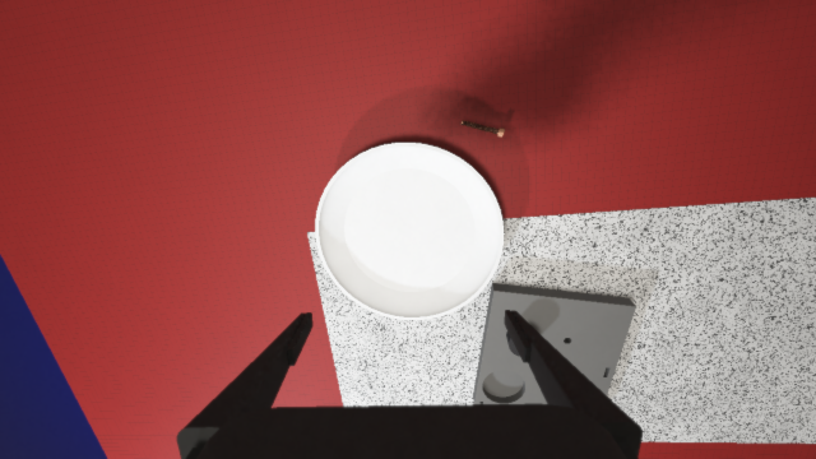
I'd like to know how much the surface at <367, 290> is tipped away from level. 29°
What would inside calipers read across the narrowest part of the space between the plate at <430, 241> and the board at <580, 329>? 13 millimetres
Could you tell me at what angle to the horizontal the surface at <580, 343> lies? 0°
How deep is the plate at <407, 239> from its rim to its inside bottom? 17 millimetres
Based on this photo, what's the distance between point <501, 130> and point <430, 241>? 141 millimetres
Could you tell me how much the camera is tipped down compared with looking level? 70°
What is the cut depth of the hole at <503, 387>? 11 millimetres
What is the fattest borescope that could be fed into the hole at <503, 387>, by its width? 53 millimetres
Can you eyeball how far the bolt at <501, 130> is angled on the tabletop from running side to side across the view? 14°
